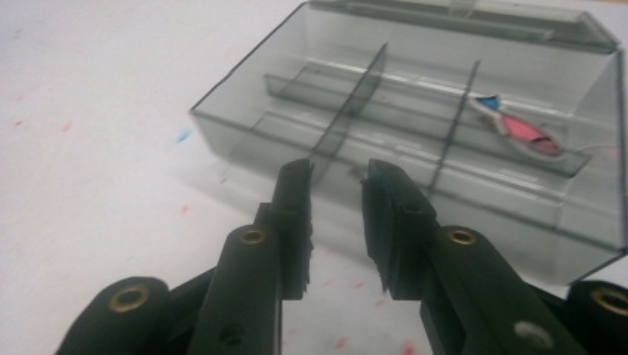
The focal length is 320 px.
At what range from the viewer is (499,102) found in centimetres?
19.1

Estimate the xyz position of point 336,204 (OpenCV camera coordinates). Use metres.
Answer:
(0.013, 0.015, 0.172)

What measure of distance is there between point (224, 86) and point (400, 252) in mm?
141

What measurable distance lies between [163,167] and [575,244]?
20.6 cm

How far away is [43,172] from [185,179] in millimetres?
101

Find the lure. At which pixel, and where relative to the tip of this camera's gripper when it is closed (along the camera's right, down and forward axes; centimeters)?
[523, 129], offset (11.2, -3.4, 7.2)

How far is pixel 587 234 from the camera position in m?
0.124

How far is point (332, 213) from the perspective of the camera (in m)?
0.170

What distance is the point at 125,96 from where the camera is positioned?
0.819 feet

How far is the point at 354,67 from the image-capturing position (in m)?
0.236

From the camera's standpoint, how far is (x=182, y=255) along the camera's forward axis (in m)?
0.163

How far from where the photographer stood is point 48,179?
20.4cm

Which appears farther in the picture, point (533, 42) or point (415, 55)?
point (415, 55)

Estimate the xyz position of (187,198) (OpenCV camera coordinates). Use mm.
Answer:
(-72, 13, 184)

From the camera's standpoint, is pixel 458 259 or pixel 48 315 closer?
pixel 458 259

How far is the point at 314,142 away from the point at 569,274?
13.7cm

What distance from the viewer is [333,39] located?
23.1 cm

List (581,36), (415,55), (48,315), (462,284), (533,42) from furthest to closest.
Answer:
(581,36), (415,55), (533,42), (48,315), (462,284)

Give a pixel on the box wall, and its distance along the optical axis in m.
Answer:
(245, 133), 0.152 m
